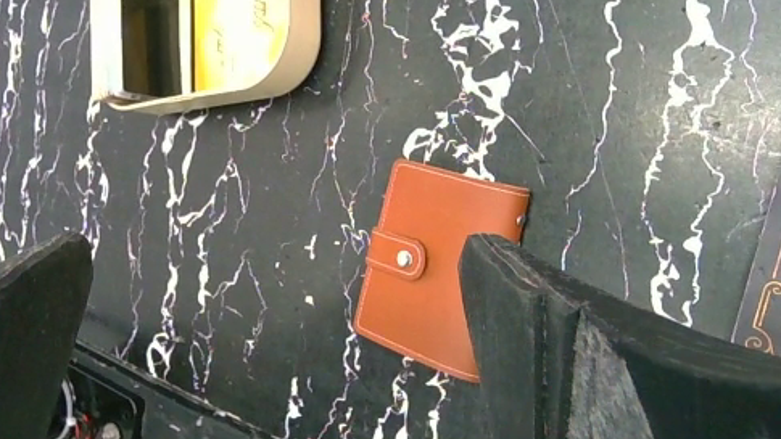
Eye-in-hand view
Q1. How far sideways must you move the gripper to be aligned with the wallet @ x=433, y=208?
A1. 0.078 meters right.

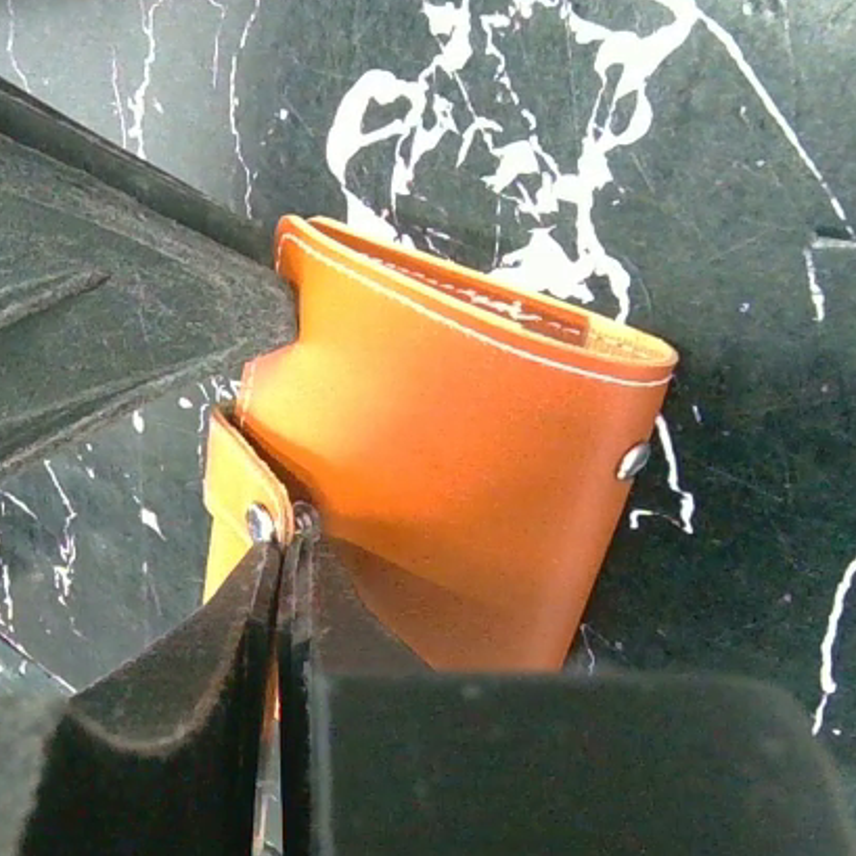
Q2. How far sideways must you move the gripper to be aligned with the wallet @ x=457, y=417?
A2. 0.027 meters right.

